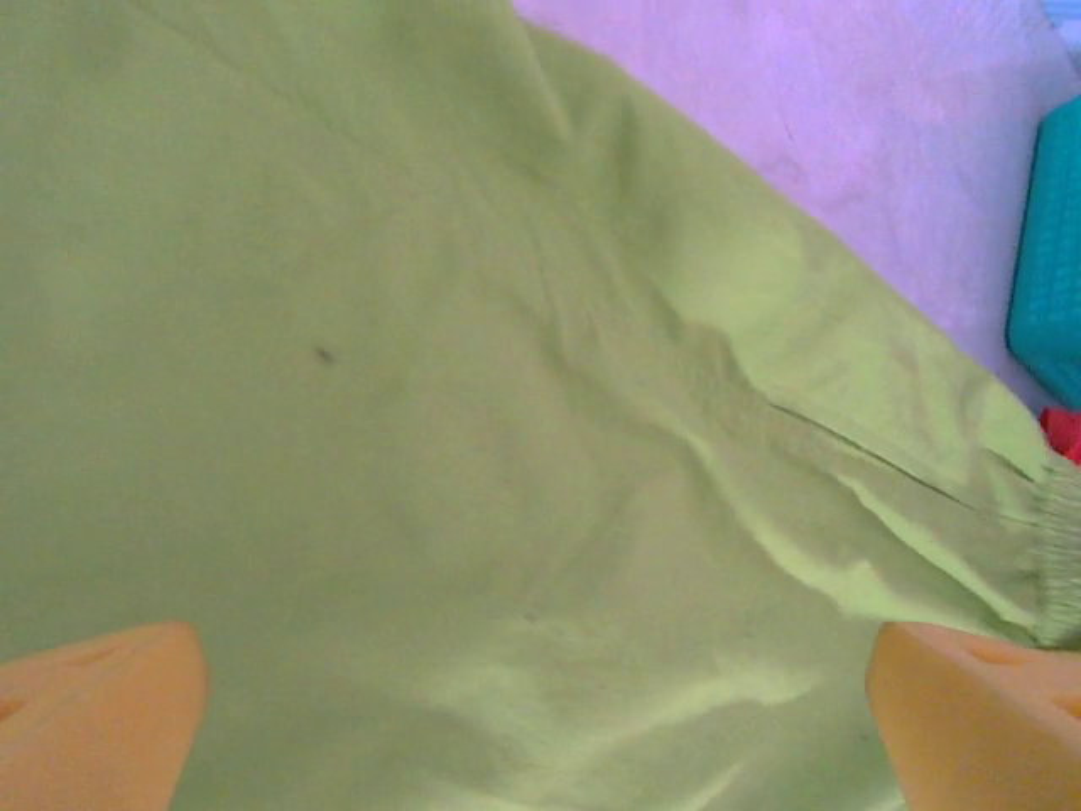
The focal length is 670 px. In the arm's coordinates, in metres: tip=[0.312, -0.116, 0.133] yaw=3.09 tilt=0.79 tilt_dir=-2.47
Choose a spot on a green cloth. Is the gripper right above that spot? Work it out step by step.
Green cloth: pixel (507, 423)
Spot straight below the gripper: (286, 545)
Error right in the image ≈ 0.070 m
Error up in the image ≈ 0.034 m
Image right, in the arm's axes = (cos(yaw), sin(yaw)) = (cos(3.09), sin(3.09)) = (-0.999, 0.052)
Image up, in the arm's axes = (-sin(yaw), cos(yaw)) = (-0.052, -0.999)
Move = error right × image right + error up × image up = 0.070 × (-0.999, 0.052) + 0.034 × (-0.052, -0.999) = (-0.072, -0.030) m
Target = tip + move = (0.312, -0.116) + (-0.072, -0.030) = (0.240, -0.146) m
Length of the move = √((-0.072)² + (-0.030)²) = 0.078 m
Lined up (within 0.02 m)? 0.078 ≥ 0.02, so no
